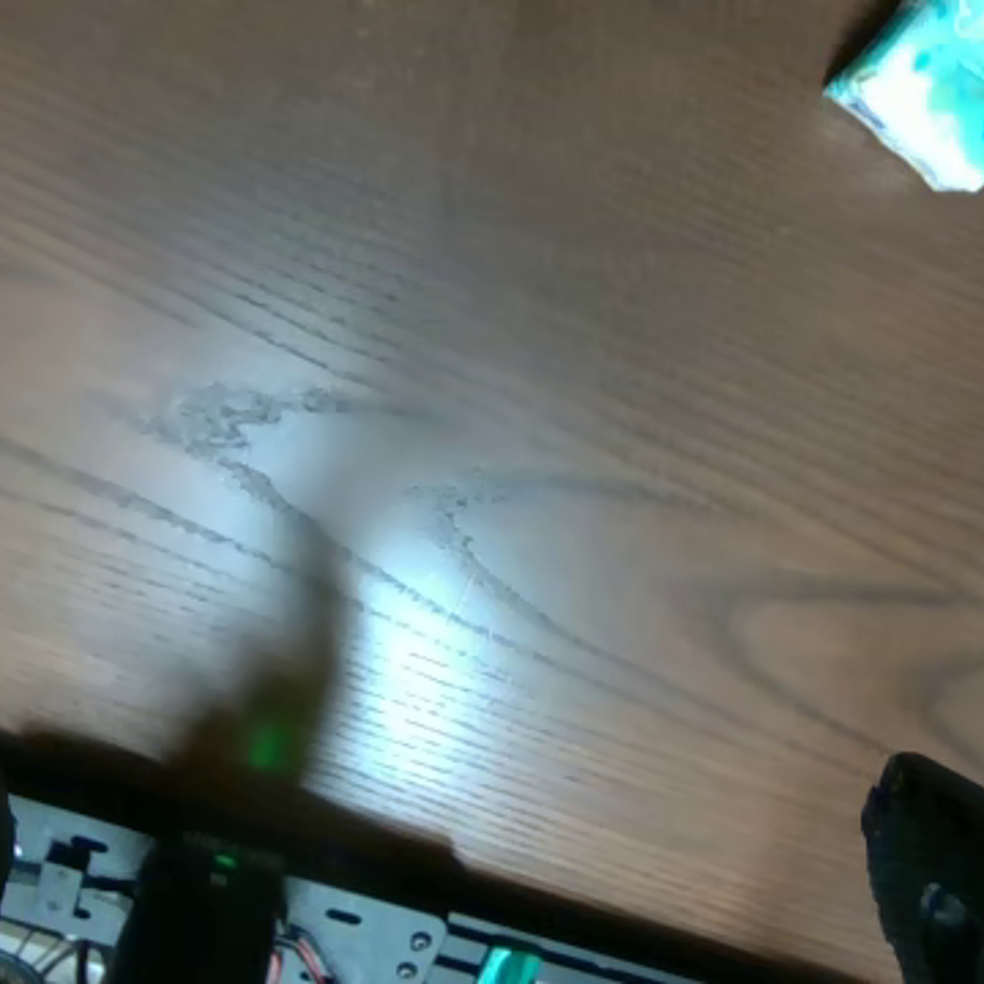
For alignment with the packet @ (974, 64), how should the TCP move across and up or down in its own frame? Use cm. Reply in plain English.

To line the gripper up with the packet @ (974, 64) in its own frame, it should move 15.1 cm to the right and 7.2 cm up.

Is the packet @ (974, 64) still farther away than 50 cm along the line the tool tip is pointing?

No.

